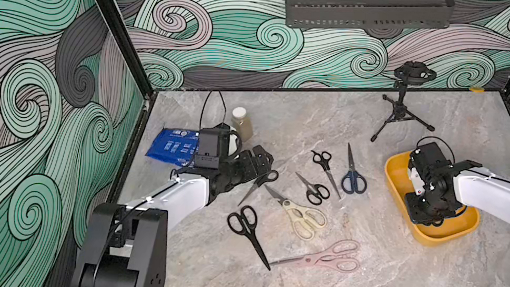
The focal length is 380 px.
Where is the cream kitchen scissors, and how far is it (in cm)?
(303, 220), 93.8 cm
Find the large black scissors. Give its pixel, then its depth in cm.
(244, 223), 94.1 cm
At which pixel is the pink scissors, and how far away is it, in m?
(335, 256), 0.885 m
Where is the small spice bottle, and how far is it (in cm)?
(243, 124), 104.8 cm
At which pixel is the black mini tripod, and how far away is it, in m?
(412, 73), 0.887 m
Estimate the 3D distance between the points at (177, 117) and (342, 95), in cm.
51.9
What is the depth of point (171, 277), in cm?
85.8
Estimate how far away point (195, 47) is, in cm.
115.1
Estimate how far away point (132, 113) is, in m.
1.20
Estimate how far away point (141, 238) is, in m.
0.47
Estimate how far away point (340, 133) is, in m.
1.13
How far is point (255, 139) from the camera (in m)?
1.12
